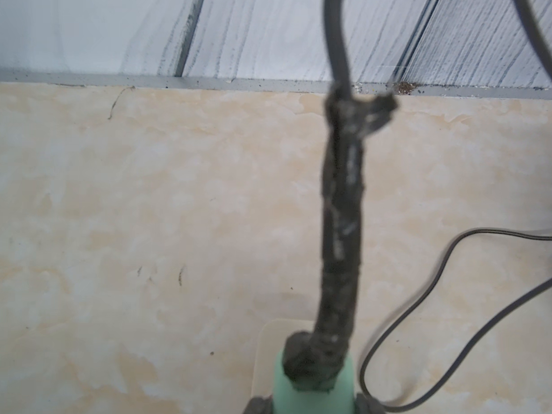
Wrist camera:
Of the spot at x=398, y=327 and the spot at x=126, y=141, the camera is closer to the spot at x=398, y=327.
Of the spot at x=405, y=37 and the spot at x=122, y=298, the camera is closer to the spot at x=122, y=298.
Of the spot at x=99, y=72 and the spot at x=453, y=120, the camera is closer to the spot at x=453, y=120.
The segment joining the spot at x=122, y=298 and the spot at x=126, y=141 has a length of 12.8cm.
As far as I can tell, the spot at x=21, y=5 is 29.0cm from the camera.
The 3D distance between the spot at x=453, y=120 and the spot at x=21, y=5 comes to 38.6cm.
